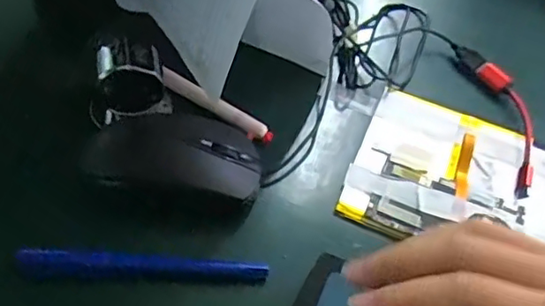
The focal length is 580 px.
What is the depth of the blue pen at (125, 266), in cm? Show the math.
Edges: (13, 263), (269, 273)
Real span across the view ≈ 14.2 cm
Apparent span = √((269 − 13)² + (273 − 263)²) = 256 px
Depth = focal length × real span / apparent span = 580 × 14.2 / 256 = 32.2 cm
